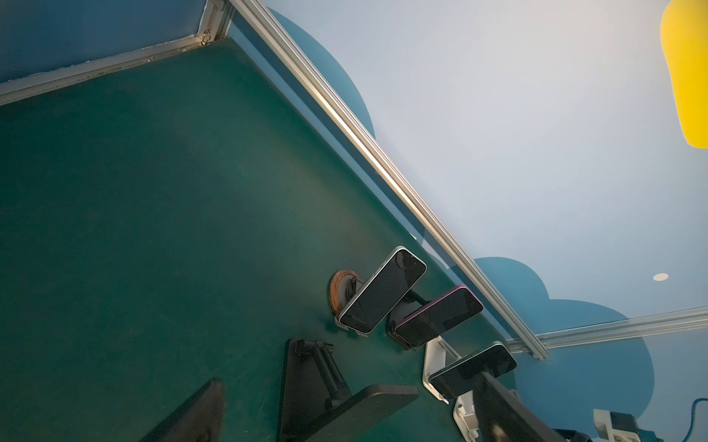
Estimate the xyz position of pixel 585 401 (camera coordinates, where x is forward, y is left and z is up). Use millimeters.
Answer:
(656, -626, -418)

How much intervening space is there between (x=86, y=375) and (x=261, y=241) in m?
0.196

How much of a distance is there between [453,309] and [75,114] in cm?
52.8

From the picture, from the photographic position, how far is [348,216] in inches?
19.41

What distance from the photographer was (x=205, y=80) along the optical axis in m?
0.380

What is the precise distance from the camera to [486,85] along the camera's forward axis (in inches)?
16.51

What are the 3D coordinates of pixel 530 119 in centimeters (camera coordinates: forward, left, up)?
(43.5, -31.6, 18.8)

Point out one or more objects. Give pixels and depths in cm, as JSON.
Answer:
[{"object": "black stand", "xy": [314, 383], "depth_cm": 31.6}]

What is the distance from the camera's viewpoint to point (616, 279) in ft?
1.957

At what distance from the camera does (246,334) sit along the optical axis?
28.7 cm

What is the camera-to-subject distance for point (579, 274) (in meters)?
0.615

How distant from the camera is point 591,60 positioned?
368 mm

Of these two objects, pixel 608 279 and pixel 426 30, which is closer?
pixel 426 30

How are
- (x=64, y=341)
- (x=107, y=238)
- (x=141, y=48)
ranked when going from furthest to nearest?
(x=141, y=48)
(x=107, y=238)
(x=64, y=341)

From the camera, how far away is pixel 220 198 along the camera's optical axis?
32.7cm

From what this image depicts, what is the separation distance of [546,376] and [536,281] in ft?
1.006

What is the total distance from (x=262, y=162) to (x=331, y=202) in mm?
140

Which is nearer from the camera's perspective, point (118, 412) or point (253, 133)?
point (118, 412)
